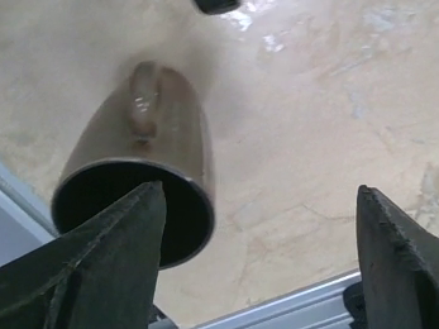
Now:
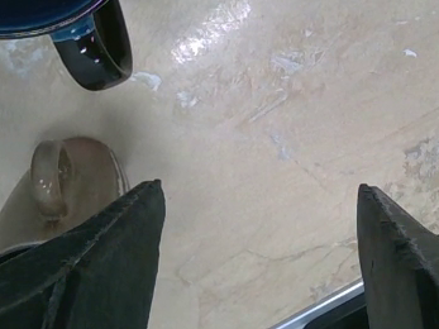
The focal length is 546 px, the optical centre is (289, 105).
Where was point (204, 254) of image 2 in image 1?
[261, 203]
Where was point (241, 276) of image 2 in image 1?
[292, 230]
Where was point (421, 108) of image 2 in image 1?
out of view
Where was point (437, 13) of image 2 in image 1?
out of view
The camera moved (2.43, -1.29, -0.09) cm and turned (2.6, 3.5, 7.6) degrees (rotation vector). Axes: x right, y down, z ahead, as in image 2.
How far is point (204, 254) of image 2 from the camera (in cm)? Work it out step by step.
In image 1: (261, 203)
Lens distortion: small
Without the rotation = (261, 203) rotated by (-2.6, -3.5, -7.6) degrees = (242, 234)
Shift in x = 242 - 204 = 38 px
Pixels from centre = 242 - 289 = -47 px
Depth = (focal length * move right - pixels from centre * move ahead) / shift = (546 * 2.43 - (-47) * (-0.09)) / 38 = (1326.78 - 4.23) / 38 = 1322.55 / 38 = 34.8 cm
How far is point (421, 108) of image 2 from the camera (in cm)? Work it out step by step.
In image 1: out of view, so can't triangulate
Estimated depth ~ 31.3 cm
